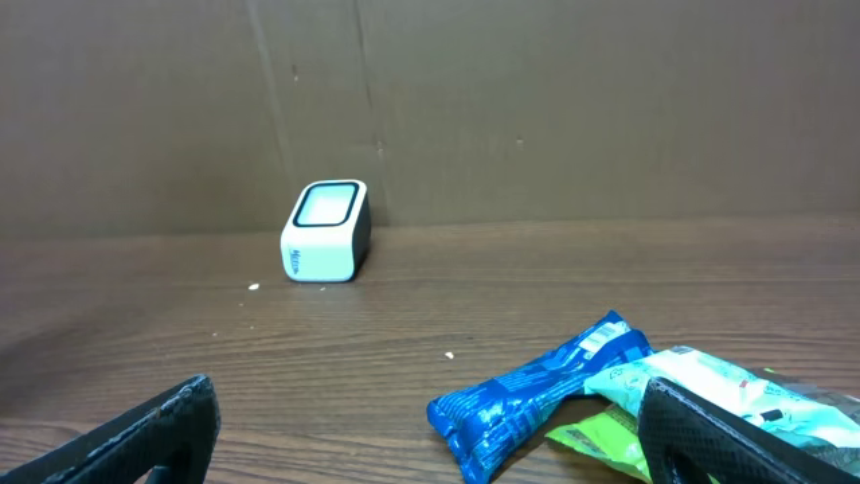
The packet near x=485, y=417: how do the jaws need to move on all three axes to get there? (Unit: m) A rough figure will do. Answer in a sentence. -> 0.04 m right, 0.15 m down and 0.14 m forward to get there.
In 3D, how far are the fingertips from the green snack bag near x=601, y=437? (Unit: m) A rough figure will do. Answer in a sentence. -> The gap is 0.24 m.
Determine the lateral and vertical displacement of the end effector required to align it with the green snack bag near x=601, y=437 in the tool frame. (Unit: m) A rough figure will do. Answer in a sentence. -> The in-plane displacement from the gripper axis to the green snack bag near x=601, y=437 amounts to 0.11 m right and 0.16 m down.
